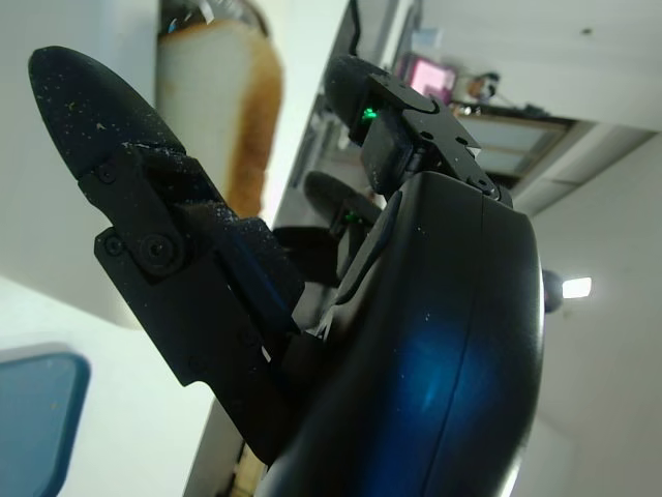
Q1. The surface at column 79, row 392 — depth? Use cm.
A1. 28.2 cm

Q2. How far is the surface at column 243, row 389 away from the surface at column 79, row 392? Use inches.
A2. 12.6 in

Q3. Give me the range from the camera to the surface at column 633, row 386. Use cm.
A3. 241.6 cm

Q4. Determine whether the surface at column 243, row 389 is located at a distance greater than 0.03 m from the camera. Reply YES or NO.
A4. YES

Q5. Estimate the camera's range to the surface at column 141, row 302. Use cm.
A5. 6.5 cm

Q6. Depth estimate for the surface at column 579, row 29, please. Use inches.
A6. 113.1 in

